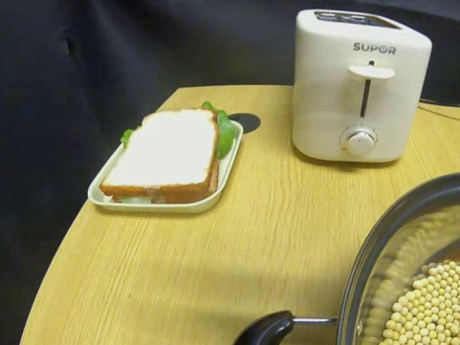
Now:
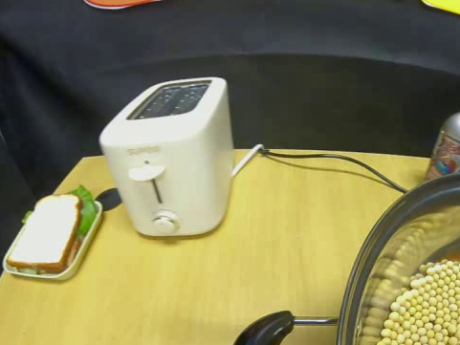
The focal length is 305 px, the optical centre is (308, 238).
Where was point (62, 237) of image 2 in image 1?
[202, 153]
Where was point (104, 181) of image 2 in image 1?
[220, 110]
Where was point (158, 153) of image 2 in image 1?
[390, 54]
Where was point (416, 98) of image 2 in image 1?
out of view
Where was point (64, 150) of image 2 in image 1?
[146, 82]
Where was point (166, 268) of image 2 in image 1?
[356, 197]
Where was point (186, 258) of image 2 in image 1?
[376, 188]
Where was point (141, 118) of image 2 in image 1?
[338, 22]
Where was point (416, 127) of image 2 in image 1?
out of view
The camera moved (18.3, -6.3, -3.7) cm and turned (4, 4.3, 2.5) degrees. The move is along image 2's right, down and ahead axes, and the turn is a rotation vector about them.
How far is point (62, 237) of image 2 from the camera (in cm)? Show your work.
Same point in image 1: (202, 153)
Lens distortion: too large to triangulate
Estimated depth ≈ 28.7 cm
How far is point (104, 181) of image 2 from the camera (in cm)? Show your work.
Same point in image 1: (220, 110)
Lens distortion: too large to triangulate
Estimated depth ≈ 42.8 cm
